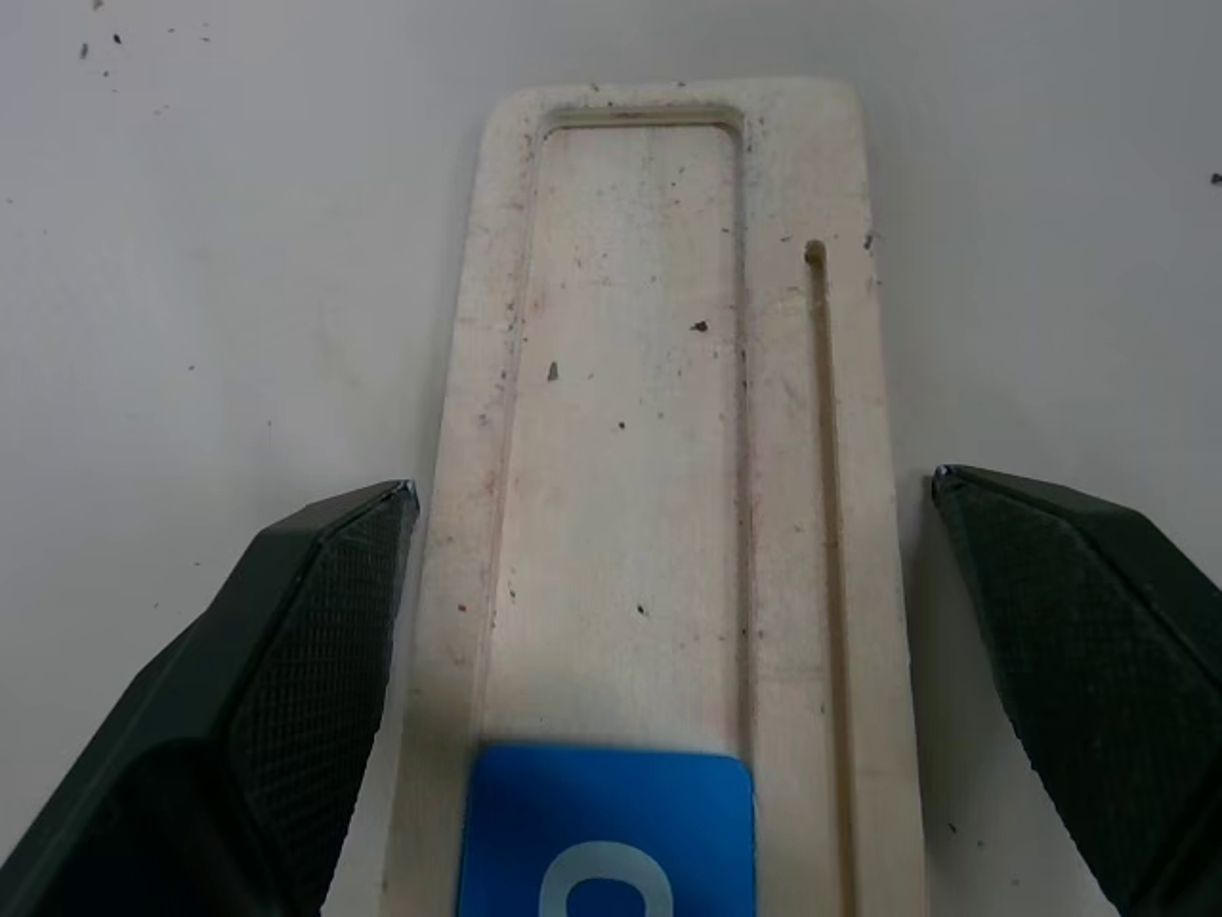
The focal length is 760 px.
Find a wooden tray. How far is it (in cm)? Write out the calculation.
Location: (663, 564)
Opposite edges: (434, 498), (892, 498)
Size in the image = 892 - 434 = 458 px
True size ≈ 5.7 cm
Distance from the camera = focal length × true size / size in the image = 760 × 5.7 / 458 = 9.5 cm
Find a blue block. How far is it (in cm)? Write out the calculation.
Location: (579, 831)
Opposite edges: (466, 831), (753, 831)
Size in the image = 753 - 466 = 287 px
True size ≈ 3.1 cm
Distance from the camera = focal length × true size / size in the image = 760 × 3.1 / 287 = 8.2 cm
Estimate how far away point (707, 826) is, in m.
0.079
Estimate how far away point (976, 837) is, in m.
0.085
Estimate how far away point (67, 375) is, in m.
0.115
